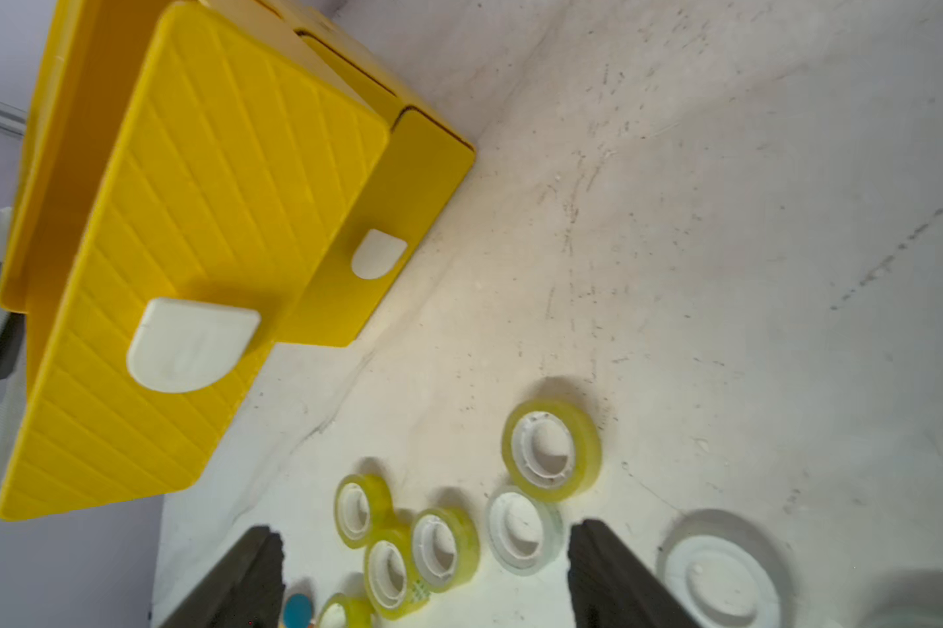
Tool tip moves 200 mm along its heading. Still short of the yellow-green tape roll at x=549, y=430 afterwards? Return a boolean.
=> false
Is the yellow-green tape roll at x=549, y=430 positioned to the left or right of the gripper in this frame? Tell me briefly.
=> Should be right.
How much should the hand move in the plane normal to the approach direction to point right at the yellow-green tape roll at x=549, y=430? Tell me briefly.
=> Shift 71 mm to the right and 87 mm down.
